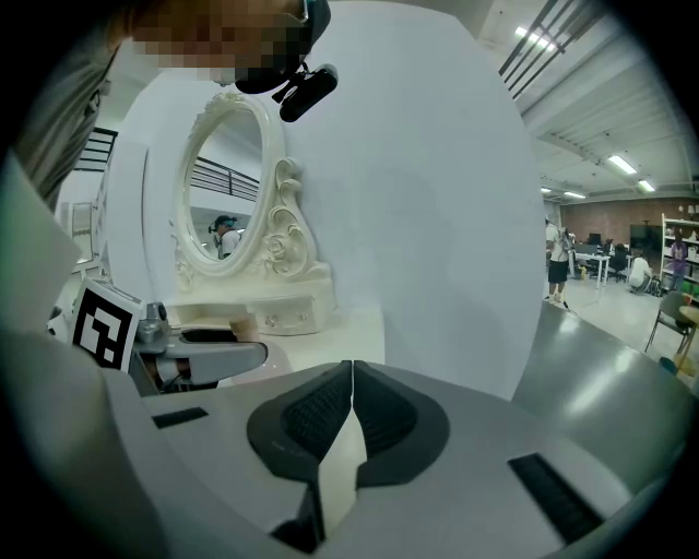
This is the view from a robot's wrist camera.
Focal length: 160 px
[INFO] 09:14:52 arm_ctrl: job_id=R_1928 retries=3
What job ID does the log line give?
R_1928

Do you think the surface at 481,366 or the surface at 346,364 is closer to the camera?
surface at 346,364

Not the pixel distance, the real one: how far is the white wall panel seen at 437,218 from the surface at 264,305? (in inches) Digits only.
17.3

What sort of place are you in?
A large indoor workspace or office

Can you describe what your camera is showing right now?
My closed gripper is in front of an ornate white vanity with an oval mirror, with a person close by at the top left and a large open room with people in it on the right.

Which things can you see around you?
I can see a gripper, an oval mirror in a carved frame, a white dressing table, a black-and-white marker, white walls, a chair, shelves and several people.

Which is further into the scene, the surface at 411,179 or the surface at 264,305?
surface at 411,179

